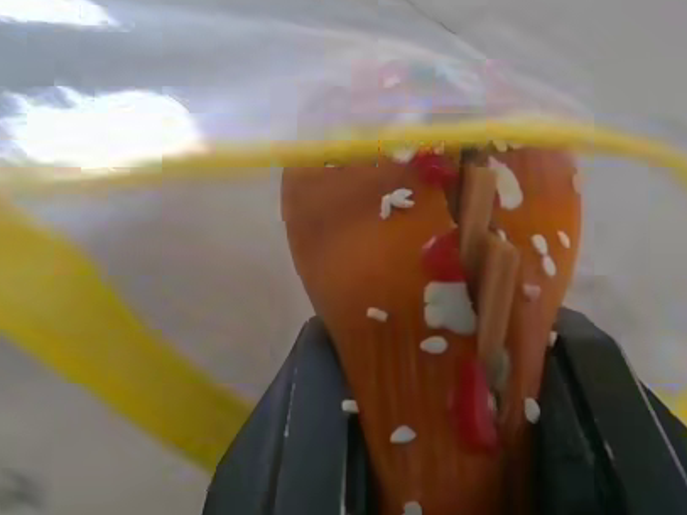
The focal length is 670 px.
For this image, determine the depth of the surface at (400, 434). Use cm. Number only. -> 6.3
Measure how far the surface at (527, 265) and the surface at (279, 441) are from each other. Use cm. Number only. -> 3.0
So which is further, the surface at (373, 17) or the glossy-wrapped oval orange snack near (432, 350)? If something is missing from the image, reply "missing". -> surface at (373, 17)
